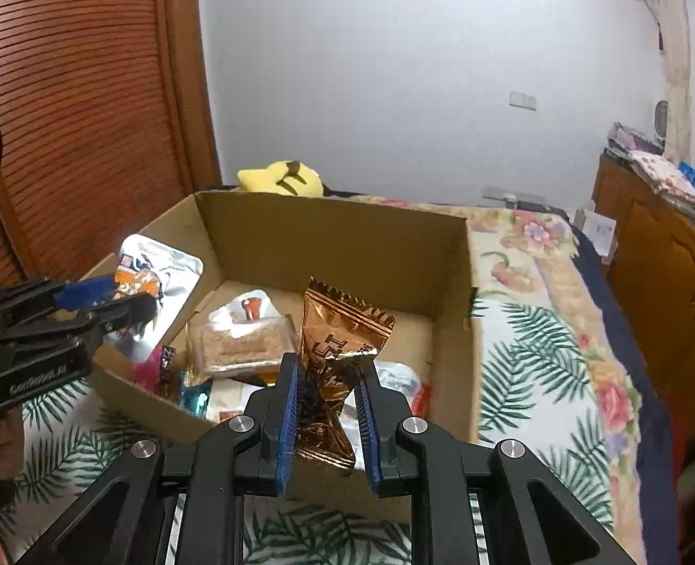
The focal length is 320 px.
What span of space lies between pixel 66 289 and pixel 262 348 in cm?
16.6

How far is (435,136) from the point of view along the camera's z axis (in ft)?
5.63

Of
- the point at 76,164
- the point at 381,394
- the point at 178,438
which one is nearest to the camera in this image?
the point at 381,394

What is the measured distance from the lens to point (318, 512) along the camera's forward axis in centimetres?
19.1

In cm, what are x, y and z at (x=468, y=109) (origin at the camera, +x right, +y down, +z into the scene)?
(70.5, -97.7, 156.5)

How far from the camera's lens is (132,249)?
196 mm

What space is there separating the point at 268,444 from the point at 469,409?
101 millimetres

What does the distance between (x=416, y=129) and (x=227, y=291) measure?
5.580ft

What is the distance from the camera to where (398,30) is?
135.9cm

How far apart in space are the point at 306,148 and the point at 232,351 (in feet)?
6.30

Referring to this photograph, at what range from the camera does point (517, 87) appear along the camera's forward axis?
4.582ft

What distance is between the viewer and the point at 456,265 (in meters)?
0.28

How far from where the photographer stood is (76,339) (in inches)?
4.44

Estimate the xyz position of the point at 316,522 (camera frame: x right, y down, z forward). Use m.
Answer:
(-0.019, 0.173, 0.185)

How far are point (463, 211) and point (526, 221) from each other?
25.8 cm

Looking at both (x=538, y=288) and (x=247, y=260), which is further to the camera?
(x=538, y=288)

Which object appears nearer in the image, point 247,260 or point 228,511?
point 228,511

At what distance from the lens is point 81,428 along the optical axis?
21.6 centimetres

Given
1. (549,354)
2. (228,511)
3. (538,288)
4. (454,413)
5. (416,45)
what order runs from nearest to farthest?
(228,511), (454,413), (549,354), (538,288), (416,45)

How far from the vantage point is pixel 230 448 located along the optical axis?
0.07 metres

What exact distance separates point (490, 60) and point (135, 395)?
1.99m

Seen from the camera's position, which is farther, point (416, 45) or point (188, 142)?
point (416, 45)

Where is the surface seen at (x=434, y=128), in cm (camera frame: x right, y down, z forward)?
(51.9, -89.0, 168.5)
